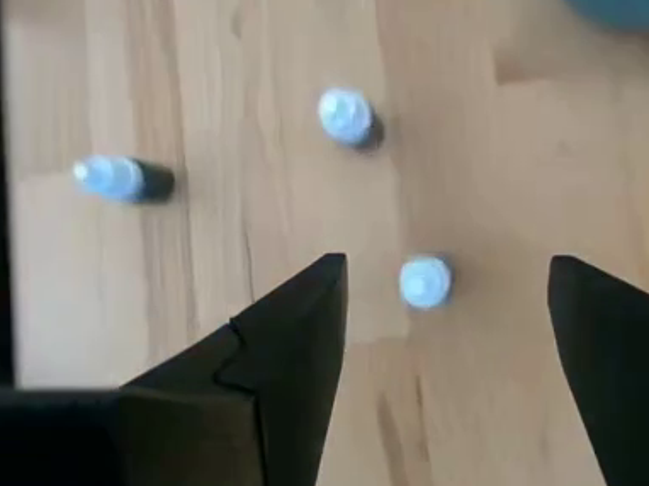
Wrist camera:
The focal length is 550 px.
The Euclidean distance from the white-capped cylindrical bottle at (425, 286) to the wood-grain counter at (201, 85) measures 0.142 metres.
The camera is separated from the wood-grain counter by 0.249 metres.
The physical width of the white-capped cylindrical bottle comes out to 0.019 metres.
